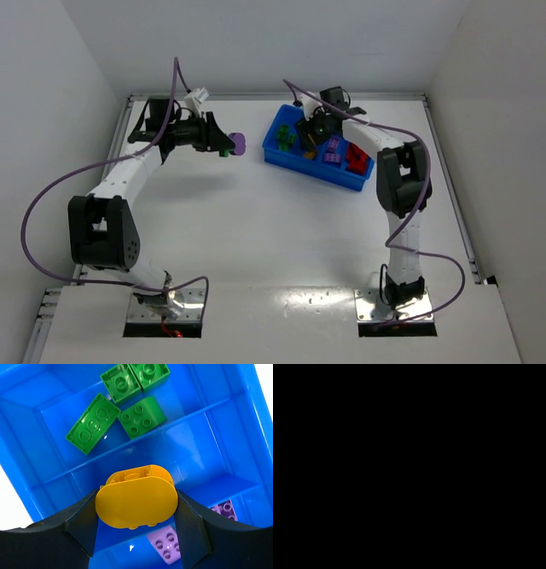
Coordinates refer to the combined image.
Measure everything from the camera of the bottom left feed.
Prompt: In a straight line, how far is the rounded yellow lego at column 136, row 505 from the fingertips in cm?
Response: 3.0 centimetres

